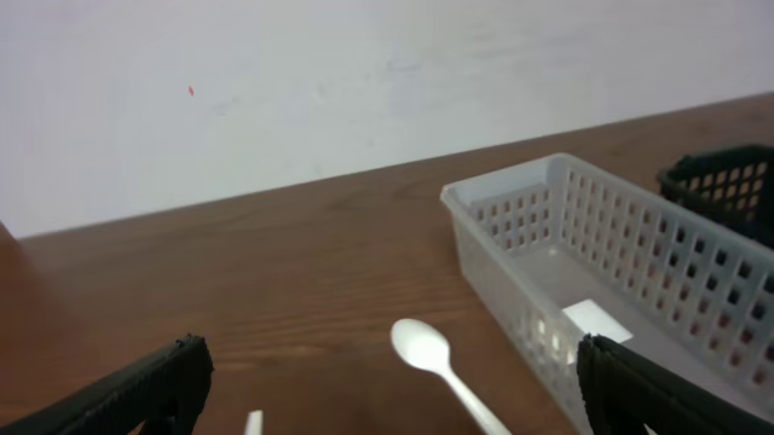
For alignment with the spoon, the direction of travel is right.
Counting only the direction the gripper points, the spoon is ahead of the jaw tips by 16.5 cm.
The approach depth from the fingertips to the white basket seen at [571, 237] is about 25.8 cm.
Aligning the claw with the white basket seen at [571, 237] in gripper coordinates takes 17.3 cm right and 10.9 cm down.
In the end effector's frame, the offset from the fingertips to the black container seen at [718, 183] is 29.2 cm right, 5.2 cm down and 25.3 cm forward.
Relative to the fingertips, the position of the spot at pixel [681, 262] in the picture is higher.
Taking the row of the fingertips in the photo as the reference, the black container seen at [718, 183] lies above it.
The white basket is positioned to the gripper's right.
